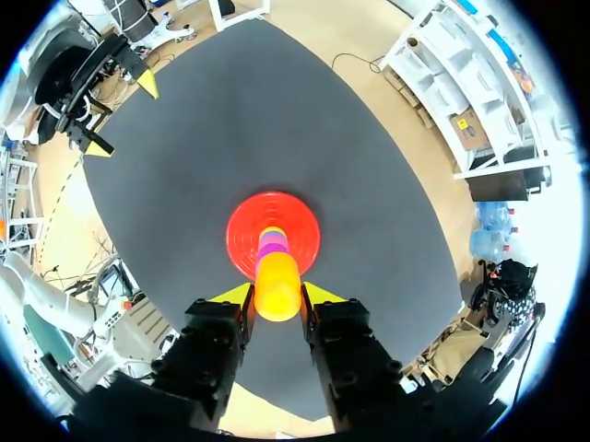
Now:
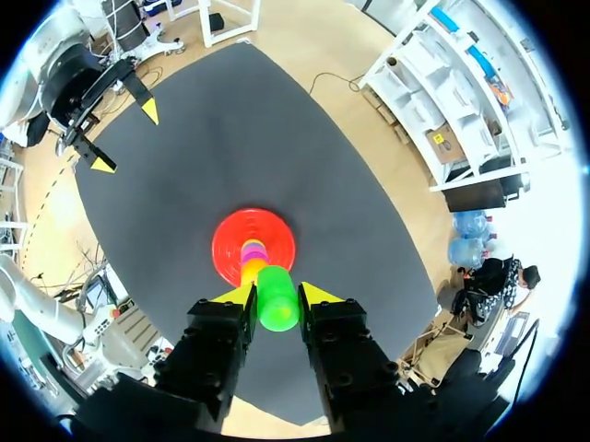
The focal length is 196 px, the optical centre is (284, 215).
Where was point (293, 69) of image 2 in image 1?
[311, 50]
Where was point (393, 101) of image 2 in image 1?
[415, 83]
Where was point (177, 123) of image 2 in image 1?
[187, 103]
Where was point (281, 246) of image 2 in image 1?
[304, 233]
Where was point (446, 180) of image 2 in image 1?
[470, 168]
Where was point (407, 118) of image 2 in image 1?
[430, 101]
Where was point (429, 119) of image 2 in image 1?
[453, 103]
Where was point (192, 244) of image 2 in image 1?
[204, 232]
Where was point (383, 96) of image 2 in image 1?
[405, 77]
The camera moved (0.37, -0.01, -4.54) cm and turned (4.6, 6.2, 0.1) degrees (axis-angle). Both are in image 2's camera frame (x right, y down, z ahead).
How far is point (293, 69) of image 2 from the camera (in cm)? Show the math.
Same point in image 1: (311, 50)
Lens distortion: too large to triangulate
Depth ~ 122.8 cm
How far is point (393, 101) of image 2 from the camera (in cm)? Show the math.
Same point in image 1: (415, 83)
Lens distortion: too large to triangulate
Depth ~ 114.3 cm
